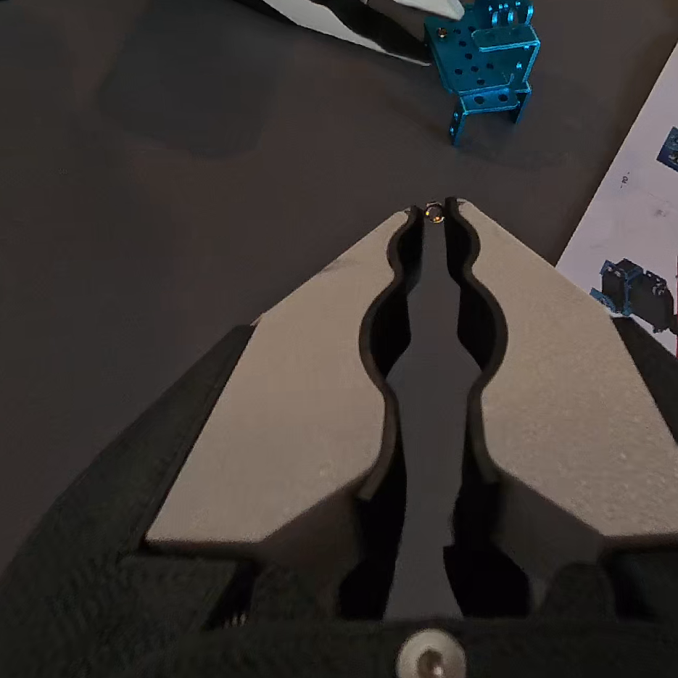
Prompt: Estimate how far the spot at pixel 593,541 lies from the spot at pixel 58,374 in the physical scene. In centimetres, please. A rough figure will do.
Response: Looks like 19 cm.

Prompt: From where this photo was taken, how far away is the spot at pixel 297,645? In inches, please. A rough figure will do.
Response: Around 2 in.

